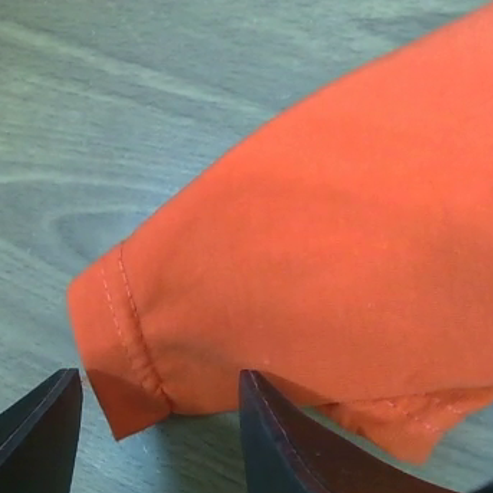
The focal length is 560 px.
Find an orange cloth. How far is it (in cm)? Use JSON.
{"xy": [423, 232], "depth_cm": 12.5}
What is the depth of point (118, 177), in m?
0.169
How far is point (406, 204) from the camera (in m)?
0.127
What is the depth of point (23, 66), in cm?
18.1
